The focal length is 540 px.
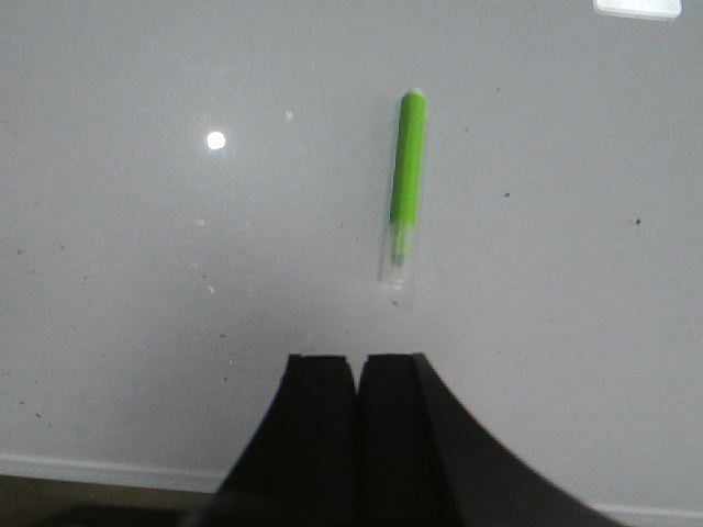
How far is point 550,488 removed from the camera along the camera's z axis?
0.249 feet

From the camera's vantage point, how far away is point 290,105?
0.36 meters

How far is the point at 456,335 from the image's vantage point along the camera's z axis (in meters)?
0.31

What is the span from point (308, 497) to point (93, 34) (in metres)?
0.39

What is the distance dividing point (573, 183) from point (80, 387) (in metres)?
0.31

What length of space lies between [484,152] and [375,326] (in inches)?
5.38

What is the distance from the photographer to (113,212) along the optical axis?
328 mm

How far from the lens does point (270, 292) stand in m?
0.31

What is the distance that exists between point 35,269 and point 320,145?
183 millimetres

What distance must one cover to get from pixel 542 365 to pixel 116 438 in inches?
9.12

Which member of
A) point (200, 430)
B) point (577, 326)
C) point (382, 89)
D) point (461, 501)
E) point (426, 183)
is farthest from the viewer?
point (382, 89)

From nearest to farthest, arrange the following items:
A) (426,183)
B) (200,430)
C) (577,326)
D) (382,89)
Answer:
(200,430) → (577,326) → (426,183) → (382,89)

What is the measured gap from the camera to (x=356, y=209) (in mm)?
334

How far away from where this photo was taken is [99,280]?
0.31 m

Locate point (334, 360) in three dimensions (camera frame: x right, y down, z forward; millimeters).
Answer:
(-3, 23, 116)

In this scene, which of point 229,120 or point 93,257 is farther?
point 229,120

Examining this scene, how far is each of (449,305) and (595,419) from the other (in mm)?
97

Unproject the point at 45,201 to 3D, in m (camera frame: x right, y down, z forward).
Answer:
(-0.183, -0.030, 0.330)

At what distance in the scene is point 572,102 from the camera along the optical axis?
36.6cm

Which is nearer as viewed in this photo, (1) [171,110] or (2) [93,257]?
(2) [93,257]

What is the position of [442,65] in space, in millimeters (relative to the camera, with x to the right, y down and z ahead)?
(65, -128, 375)

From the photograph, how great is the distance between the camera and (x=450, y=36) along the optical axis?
384 millimetres

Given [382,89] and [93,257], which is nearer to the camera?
[93,257]
